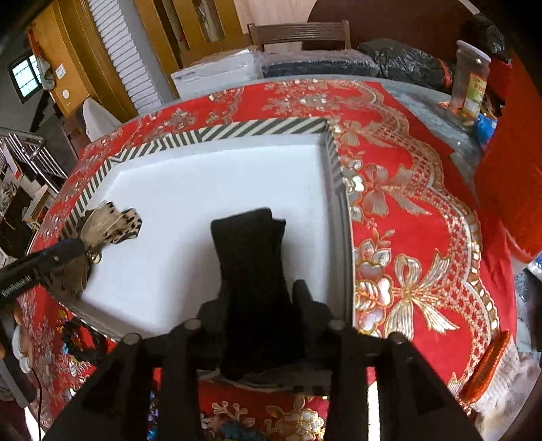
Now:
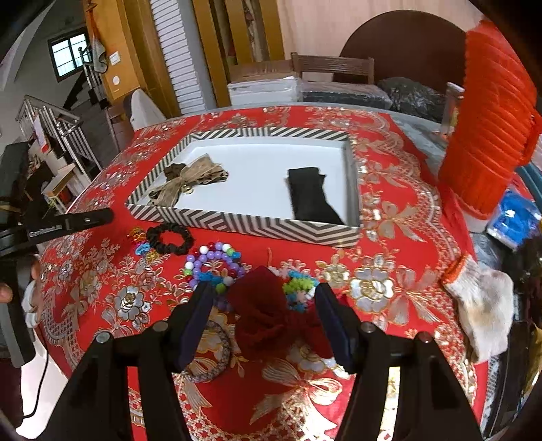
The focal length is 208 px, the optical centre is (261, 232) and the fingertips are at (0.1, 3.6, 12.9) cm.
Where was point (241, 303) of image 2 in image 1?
out of view
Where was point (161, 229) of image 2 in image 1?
[77, 323]
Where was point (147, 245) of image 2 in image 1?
[67, 347]
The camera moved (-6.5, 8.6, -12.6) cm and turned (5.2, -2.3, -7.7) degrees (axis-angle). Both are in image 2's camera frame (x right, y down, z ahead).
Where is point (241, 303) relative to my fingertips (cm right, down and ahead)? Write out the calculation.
Match in image 1: out of view, so can't triangulate
Depth ≈ 16.8 cm
Right of the camera ≈ -1.7 cm
Down from the camera ≈ 6.0 cm
From the fingertips = (right, down, depth) - fingertips = (-1.7, 6.0, 16.8) - (0.1, 3.6, 12.9) = (-1.8, 2.4, 3.9) cm
Between the fingers? no
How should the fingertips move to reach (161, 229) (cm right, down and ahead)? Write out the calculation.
Match in image 1: (77, 323)
Lens distortion: too large to triangulate
Depth ≈ 26.5 cm
Right of the camera ≈ -13.9 cm
Down from the camera ≈ -0.3 cm
From the fingertips = (right, down, depth) - fingertips = (-13.9, -0.3, 26.5) - (0.1, 3.6, 12.9) = (-14.0, -3.9, 13.6) cm
Between the fingers? no
